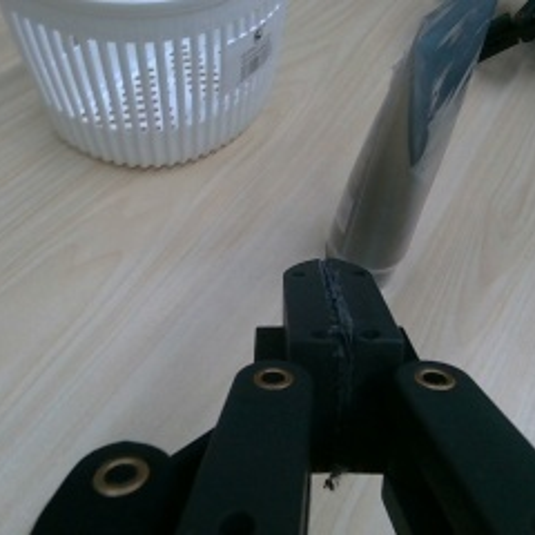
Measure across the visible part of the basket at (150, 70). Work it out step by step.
Actual size ~ 12.6 cm
Edge pixels: (36, 83), (270, 83)
Size in pixels = 270 - 36 = 234 px
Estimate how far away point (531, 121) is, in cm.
34.3
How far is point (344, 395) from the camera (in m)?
0.082
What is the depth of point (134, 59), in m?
0.216
